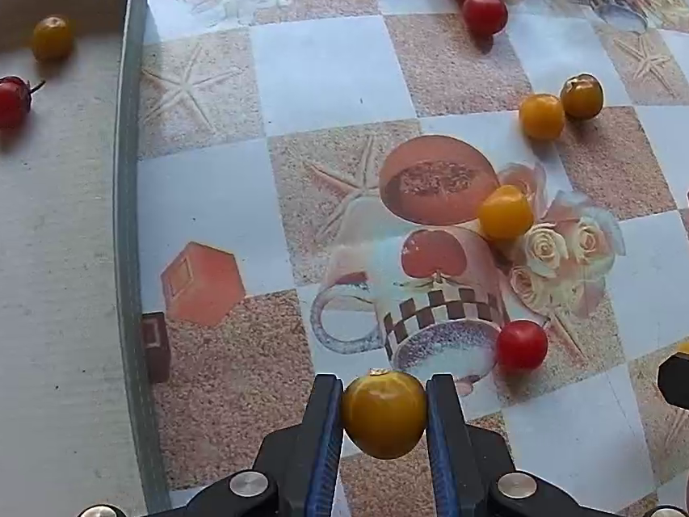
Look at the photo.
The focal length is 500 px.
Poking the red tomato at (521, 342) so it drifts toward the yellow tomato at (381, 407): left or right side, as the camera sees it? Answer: right
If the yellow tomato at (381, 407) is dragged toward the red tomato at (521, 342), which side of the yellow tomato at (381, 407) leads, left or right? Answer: right
